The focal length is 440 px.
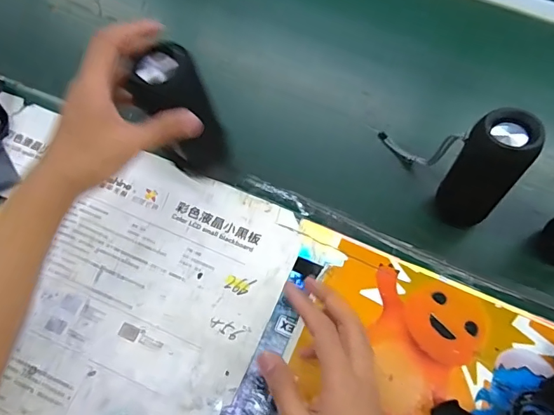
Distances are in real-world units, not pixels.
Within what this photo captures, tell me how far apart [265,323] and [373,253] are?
0.489 ft

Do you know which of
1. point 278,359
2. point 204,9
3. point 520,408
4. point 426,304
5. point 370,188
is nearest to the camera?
point 278,359

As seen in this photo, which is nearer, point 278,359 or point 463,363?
point 278,359

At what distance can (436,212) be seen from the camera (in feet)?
1.86

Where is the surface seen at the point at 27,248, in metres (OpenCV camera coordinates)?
(-0.210, 0.034, 0.373)

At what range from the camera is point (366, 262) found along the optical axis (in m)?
0.51

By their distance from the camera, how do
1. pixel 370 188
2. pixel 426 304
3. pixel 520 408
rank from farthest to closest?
pixel 370 188 → pixel 426 304 → pixel 520 408

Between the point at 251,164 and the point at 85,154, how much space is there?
1.159 ft

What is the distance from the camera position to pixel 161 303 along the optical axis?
0.48 meters

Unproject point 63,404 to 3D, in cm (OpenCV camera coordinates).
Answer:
(-20.6, 19.1, 42.9)

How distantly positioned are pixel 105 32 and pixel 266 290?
0.30 m

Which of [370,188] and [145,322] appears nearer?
[145,322]

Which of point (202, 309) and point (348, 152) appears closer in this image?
point (202, 309)

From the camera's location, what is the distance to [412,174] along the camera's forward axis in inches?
24.32

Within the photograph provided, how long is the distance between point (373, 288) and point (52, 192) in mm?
336

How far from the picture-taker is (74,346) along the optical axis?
1.494 ft

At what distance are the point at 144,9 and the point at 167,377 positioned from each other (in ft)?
1.86

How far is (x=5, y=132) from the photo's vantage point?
55.6 cm

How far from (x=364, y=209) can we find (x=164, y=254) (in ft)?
0.96

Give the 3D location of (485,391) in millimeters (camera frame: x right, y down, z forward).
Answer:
(212, 188, 452)

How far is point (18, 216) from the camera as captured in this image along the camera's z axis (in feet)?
1.19

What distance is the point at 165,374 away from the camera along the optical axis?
446 mm

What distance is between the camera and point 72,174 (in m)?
0.37
